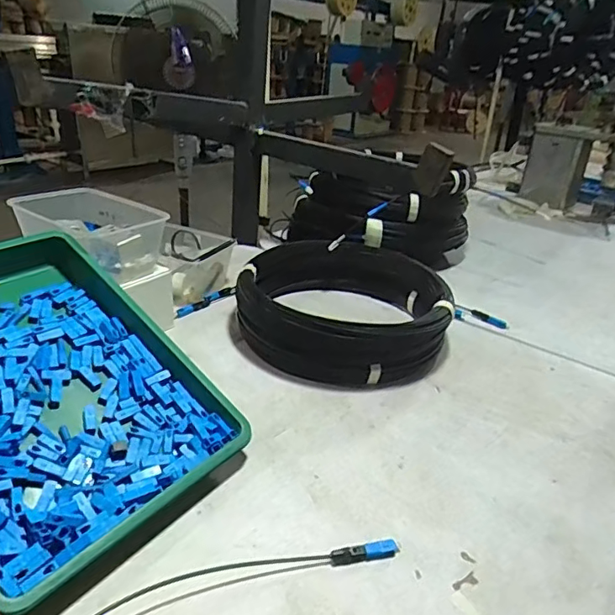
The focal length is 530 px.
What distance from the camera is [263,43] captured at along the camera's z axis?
870 mm

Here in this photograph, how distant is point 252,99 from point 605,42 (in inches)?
62.07

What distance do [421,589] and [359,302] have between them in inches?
19.16

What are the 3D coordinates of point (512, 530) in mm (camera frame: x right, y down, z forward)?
(173, 188, 446)

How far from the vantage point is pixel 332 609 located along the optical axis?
1.234ft

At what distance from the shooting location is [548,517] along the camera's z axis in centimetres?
46.1

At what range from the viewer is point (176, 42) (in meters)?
1.593

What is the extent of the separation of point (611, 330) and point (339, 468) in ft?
1.746

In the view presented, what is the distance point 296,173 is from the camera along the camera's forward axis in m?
1.001

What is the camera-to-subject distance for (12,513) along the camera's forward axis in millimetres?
387

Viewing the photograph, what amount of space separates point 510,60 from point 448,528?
197.3 cm

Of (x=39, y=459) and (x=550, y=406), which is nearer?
(x=39, y=459)

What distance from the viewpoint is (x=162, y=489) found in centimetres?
44.0

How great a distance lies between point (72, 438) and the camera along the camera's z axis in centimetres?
45.0

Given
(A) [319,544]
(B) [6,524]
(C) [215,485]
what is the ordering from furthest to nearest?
1. (C) [215,485]
2. (A) [319,544]
3. (B) [6,524]

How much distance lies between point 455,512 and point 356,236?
53.5 cm

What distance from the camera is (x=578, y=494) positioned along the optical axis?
0.487m

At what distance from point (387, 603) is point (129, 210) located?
0.543 meters

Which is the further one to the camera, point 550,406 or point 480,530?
point 550,406

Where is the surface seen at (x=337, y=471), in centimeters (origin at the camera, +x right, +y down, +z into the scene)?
(2.8, 15.4, 49.7)

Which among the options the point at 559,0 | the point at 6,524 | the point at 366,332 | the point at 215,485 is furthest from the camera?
the point at 559,0

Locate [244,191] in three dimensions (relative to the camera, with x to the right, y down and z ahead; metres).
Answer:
(-0.119, -0.216, 0.989)

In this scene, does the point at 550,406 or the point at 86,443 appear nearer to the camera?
the point at 86,443
